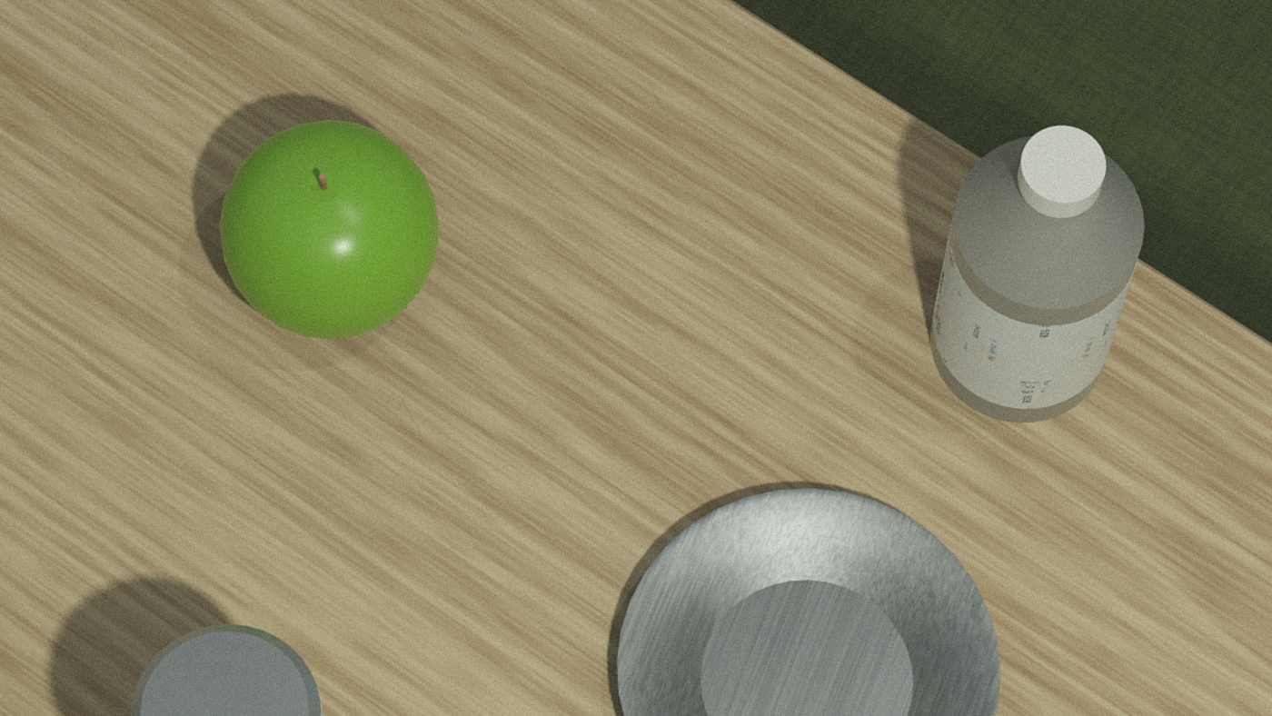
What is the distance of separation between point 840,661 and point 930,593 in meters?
0.042

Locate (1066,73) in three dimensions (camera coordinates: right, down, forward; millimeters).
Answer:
(279, -185, 2702)

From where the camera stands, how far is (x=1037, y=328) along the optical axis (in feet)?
4.990

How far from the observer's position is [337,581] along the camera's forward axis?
1.580 m

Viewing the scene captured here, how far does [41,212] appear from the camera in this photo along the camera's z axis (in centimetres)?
163.7

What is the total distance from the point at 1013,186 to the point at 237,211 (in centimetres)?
29.6

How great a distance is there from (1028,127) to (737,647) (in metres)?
1.168

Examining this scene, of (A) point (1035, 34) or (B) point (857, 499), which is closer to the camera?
(B) point (857, 499)

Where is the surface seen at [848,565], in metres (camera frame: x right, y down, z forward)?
(0.080, 0.079, 1.576)

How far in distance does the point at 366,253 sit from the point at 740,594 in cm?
19.1

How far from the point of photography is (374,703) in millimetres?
1562

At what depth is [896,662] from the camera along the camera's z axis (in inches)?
61.66

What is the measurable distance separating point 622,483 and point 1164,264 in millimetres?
1114

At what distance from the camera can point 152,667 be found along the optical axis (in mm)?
1440

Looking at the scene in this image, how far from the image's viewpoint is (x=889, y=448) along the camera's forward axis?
1.603 meters

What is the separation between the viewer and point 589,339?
1619mm

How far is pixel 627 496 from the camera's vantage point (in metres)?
1.595

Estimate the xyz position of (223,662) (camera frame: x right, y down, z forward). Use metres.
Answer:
(-0.143, 0.105, 1.440)

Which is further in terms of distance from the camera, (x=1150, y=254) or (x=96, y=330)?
(x=1150, y=254)

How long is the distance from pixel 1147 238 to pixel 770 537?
3.695 feet
